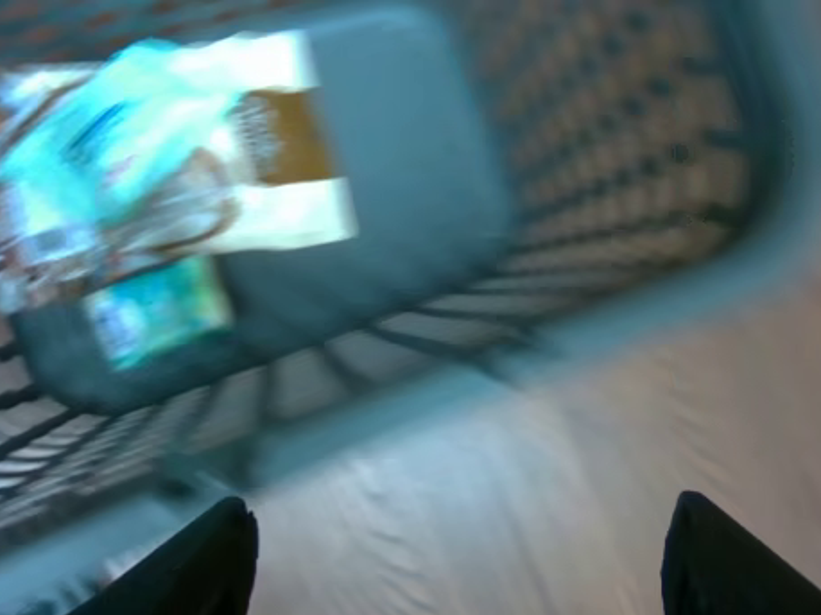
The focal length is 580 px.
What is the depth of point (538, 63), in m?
0.38
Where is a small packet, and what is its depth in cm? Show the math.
Pixel: (158, 311)
Edges: (96, 337), (219, 286)
Span in the image = sqrt((219 - 96)^2 + (337 - 286)^2) = 133 px
Actual span ≈ 8.0 cm
Distance from the camera = focal length * actual span / span in the image = 580 * 8.0 / 133 = 34.9 cm
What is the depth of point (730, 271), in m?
0.23
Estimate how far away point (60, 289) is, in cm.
36.4
